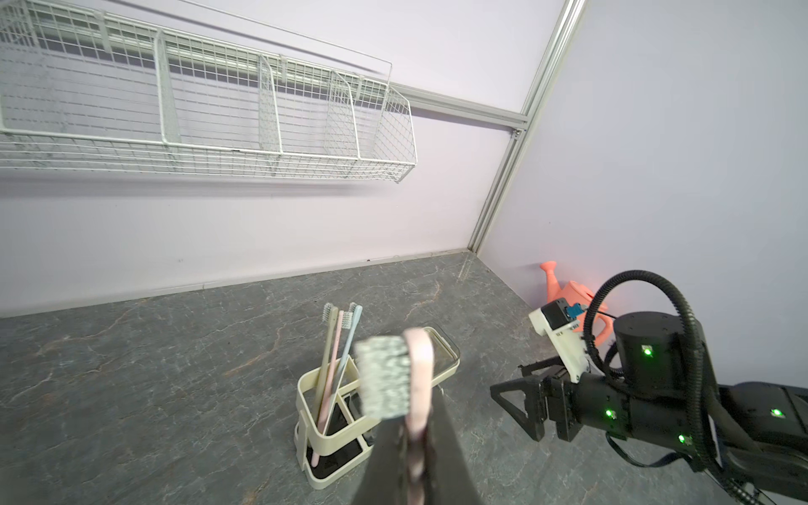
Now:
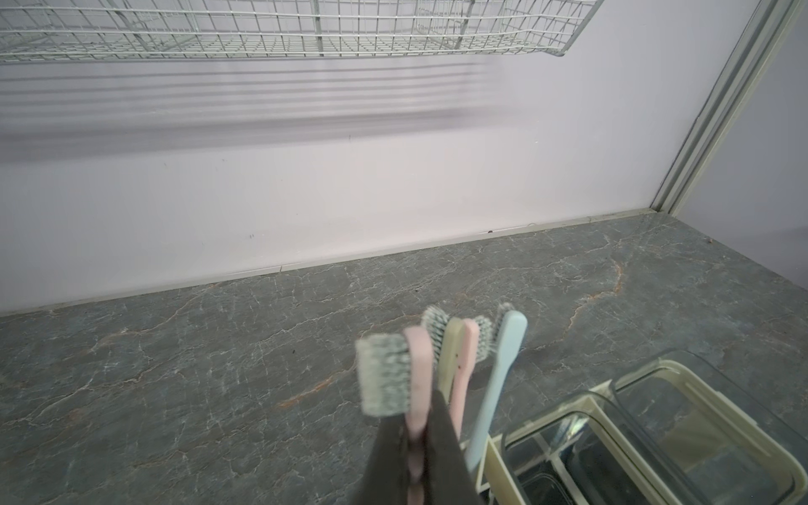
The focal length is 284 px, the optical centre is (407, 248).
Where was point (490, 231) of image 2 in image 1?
[368, 260]
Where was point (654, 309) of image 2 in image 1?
[450, 308]
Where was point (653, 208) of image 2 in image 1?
[468, 248]
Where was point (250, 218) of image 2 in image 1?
[183, 247]
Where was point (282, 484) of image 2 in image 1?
[234, 412]
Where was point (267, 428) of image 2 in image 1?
[218, 387]
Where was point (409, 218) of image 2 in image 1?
[310, 250]
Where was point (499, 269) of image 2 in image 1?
[370, 286]
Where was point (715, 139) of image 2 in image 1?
[494, 212]
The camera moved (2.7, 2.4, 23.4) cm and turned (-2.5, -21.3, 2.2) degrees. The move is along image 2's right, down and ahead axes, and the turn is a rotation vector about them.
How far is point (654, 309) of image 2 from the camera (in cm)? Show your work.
Match in image 1: (450, 308)
Lens distortion: small
With the camera's turn undone = (450, 308) rotated by (2.5, 21.3, -2.2) degrees = (572, 298)
Parallax in x = 572 - 654 = -82 px
Pixels from centre = 572 - 407 = 165 px
Depth = (focal length * move right - pixels from centre * move ahead) / parallax = (284 * 2.7 - 165 * 23.4) / (-82) = (766.8 - 3861) / (-82) = -3094.2 / (-82) = 37.7 cm
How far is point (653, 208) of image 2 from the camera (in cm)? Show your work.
Match in image 1: (468, 248)
Lens distortion: small
With the camera's turn undone = (468, 248) rotated by (2.5, 21.3, -2.2) degrees = (594, 229)
Parallax in x = 594 - 653 = -59 px
Pixels from centre = 594 - 407 = 187 px
Depth = (focal length * move right - pixels from centre * move ahead) / parallax = (284 * 2.7 - 187 * 23.4) / (-59) = (766.8 - 4375.8) / (-59) = -3609 / (-59) = 61.2 cm
